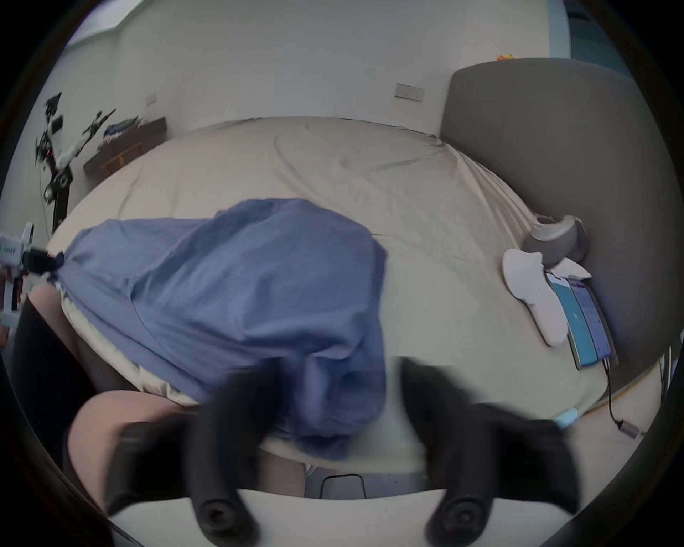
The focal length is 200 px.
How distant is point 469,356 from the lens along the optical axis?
0.449ft

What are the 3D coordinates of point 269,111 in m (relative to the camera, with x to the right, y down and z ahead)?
(-0.503, -1.122, 1.043)

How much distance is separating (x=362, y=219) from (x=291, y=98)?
1.36m

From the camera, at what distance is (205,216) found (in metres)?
0.23

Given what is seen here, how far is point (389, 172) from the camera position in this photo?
0.37m

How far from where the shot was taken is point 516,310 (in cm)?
16.9

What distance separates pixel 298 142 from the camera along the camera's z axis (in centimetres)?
50.0

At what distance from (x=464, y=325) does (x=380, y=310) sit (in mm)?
80

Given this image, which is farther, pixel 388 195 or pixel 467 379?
pixel 388 195

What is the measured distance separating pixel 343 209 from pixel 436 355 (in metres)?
0.20

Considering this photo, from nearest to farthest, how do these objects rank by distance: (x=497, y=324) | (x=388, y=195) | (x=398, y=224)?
(x=497, y=324) → (x=398, y=224) → (x=388, y=195)

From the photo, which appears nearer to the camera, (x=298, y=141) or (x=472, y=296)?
(x=472, y=296)

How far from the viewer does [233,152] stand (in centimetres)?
45.0

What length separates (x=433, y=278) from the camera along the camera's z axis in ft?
0.62

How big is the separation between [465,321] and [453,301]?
23 mm

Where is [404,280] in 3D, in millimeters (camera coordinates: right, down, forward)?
(58, 6, 184)

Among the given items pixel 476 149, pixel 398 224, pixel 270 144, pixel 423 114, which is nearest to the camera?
pixel 398 224

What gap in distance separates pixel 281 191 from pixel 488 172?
2.307 ft

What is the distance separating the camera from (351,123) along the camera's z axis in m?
0.89

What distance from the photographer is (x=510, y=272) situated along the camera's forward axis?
0.631 ft

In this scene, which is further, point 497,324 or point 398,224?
point 398,224

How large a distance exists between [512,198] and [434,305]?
0.49 meters

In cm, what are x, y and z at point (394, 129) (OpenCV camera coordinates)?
(29.5, -80.7, 91.5)
